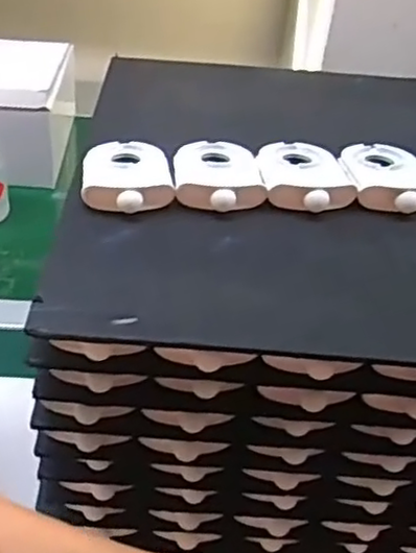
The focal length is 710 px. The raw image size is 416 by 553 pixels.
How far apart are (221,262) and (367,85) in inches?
11.82

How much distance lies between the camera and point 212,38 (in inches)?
72.39

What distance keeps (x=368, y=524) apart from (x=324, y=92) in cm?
37.1

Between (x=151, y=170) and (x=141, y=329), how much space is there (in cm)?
13.9

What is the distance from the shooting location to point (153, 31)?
6.189 feet

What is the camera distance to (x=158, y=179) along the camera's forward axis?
0.458 m

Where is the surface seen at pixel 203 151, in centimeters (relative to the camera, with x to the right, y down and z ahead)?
(-0.4, -9.0, 50.9)

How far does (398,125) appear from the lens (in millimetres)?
626

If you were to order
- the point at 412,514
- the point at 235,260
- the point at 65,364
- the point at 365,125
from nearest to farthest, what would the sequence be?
the point at 65,364 → the point at 235,260 → the point at 412,514 → the point at 365,125

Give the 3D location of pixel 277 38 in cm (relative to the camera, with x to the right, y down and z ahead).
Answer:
(17.7, -61.0, 179.5)

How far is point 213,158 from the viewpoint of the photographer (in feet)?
1.652

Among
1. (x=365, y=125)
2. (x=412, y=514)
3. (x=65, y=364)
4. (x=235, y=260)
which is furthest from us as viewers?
(x=365, y=125)

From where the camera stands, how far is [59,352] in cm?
38.5

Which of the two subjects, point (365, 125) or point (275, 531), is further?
point (365, 125)

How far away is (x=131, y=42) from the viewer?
1.929 m

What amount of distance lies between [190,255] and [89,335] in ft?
0.290

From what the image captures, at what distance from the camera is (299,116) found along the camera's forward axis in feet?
2.135

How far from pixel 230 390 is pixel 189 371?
3.3cm

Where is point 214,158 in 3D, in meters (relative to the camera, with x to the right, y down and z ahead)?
(0.005, -0.085, 0.505)

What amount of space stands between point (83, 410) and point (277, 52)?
1.576m

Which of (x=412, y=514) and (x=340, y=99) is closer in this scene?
(x=412, y=514)

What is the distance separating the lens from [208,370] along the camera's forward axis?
380 millimetres

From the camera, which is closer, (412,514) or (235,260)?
(235,260)
